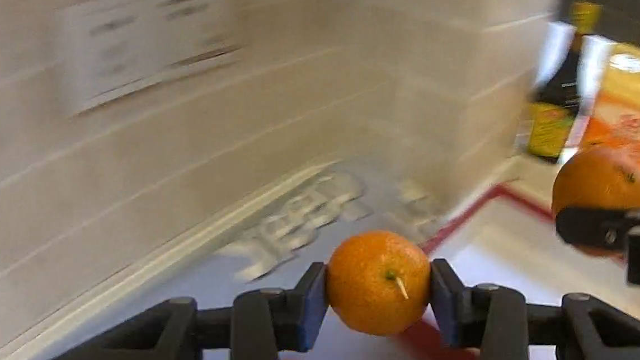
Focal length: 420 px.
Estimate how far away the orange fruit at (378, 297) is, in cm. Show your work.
Physical size ≈ 3.4 cm
Edges: (378, 230), (378, 335)
Apparent size = 335 - 230 = 105 px
Distance = focal length × physical size / apparent size = 420 × 3.4 / 105 = 13.6 cm
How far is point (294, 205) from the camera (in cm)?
47.5
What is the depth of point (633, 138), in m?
0.563
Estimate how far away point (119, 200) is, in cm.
32.5
